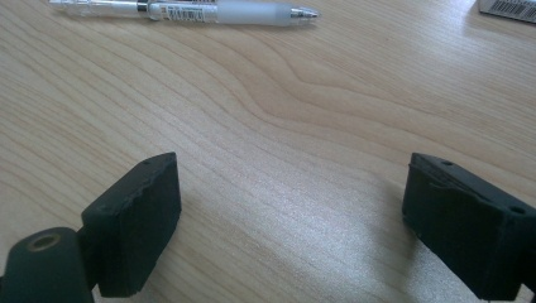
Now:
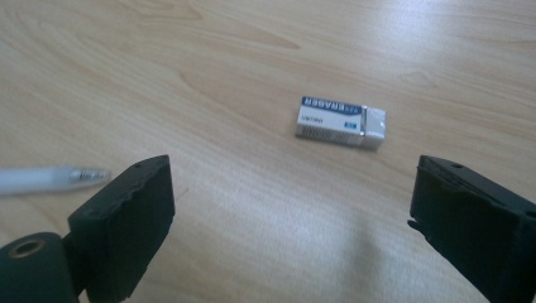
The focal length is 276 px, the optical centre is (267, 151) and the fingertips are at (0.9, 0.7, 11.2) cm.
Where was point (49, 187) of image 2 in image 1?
[271, 21]
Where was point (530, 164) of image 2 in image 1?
out of view
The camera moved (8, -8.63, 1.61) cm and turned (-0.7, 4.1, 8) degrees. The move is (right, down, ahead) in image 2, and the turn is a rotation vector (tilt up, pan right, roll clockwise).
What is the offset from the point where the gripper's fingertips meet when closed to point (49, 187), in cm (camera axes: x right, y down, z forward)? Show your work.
Match in image 1: (271, 21)
Lens distortion: small
Without the rotation = (271, 21) rotated by (0.7, -4.1, -8) degrees = (233, 18)
Parallax in x = 233 − 49 = 184 px
Pixels from centre = 233 − 267 = -34 px
Depth = (focal length × move right − pixels from centre × move ahead) ÷ parallax = (276 × 8 − (-34) × 1.61) ÷ 184 = (2208 − (-54.74)) ÷ 184 = 2262.74 ÷ 184 = 12.3 cm
Right of the camera = (x − centre x) × depth ÷ focal length = (49 − 267) × 12.3 ÷ 276 = -9.7 cm
Down from the camera = (y − centre y) × depth ÷ focal length = (187 − 151) × 12.3 ÷ 276 = 1.6 cm
From the fingertips = (right, down, depth) − fingertips = (-9.7, 1.6, 12.3) − (0.9, 0.7, 11.2) = (-10.6, 0.9, 1.1) cm
Would closing now pinch that exact spot? no
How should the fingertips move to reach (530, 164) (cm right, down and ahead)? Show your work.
Match in image 1: out of view, so can't triangulate
Depth by eye ≈ 13.5 cm
Right of the camera ≈ 13.0 cm
Down from the camera ≈ 0.7 cm
From the fingertips = (right, down, depth) − fingertips = (13.0, 0.7, 13.5) − (0.9, 0.7, 11.2) = (12.1, 0.0, 2.3) cm
Would closing now pinch that exact spot? no
